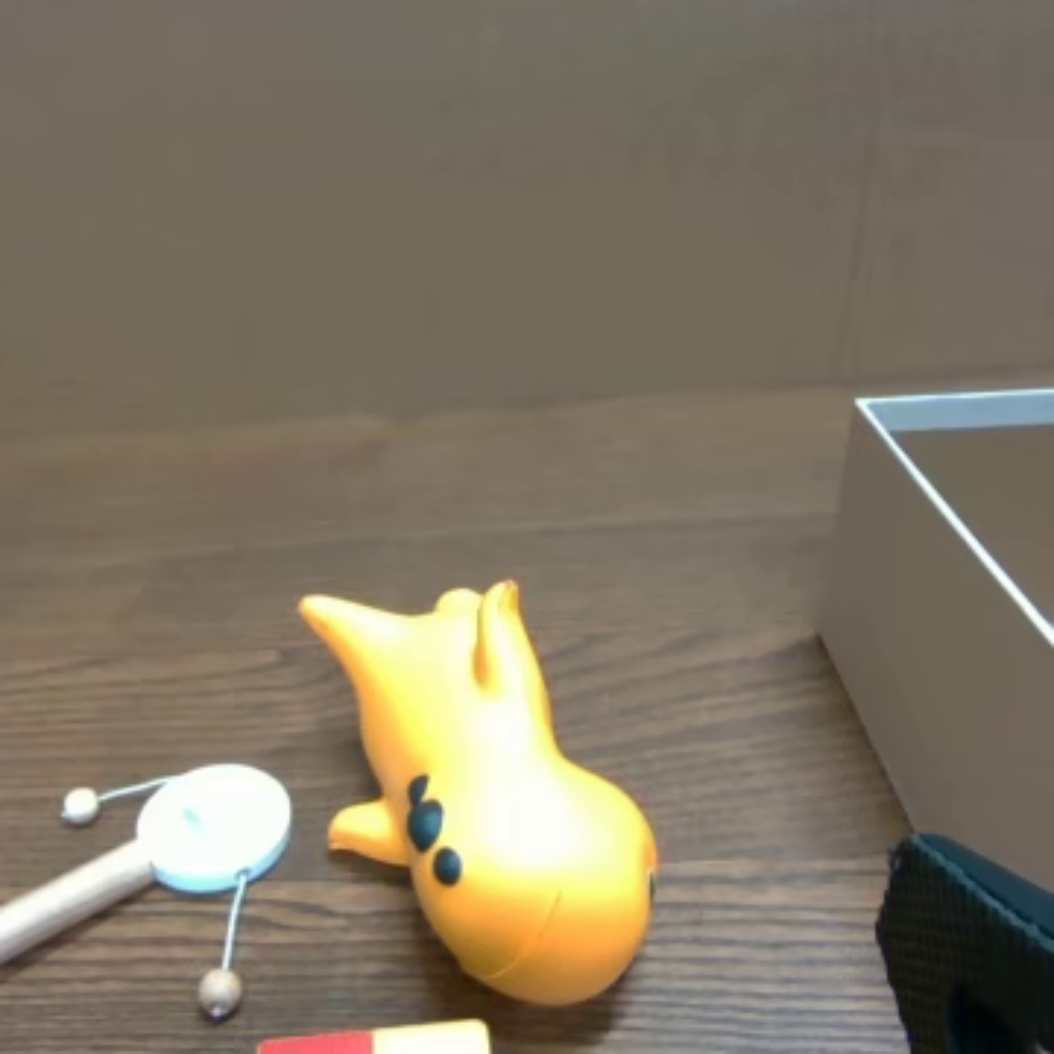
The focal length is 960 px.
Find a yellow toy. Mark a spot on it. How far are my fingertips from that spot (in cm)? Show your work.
Where the fingertips would meet: pixel (416, 867), depth ≈ 9.5 cm
Yellow toy: pixel (516, 832), depth ≈ 23.6 cm
Forward = object depth - fingertip depth = 23.6 - 9.5 = 14.1 cm
Right of the fingertips ≈ 2.4 cm
Down from the fingertips ≈ 4.1 cm
Straight-line distance = √(forward² + right² + down²) = √(14.1² + 2.4² + 4.1²) = 14.9 cm
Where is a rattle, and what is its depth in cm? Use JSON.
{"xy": [218, 815], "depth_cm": 31.2}
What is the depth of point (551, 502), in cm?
49.8
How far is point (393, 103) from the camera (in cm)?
51.8
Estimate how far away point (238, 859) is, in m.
0.30
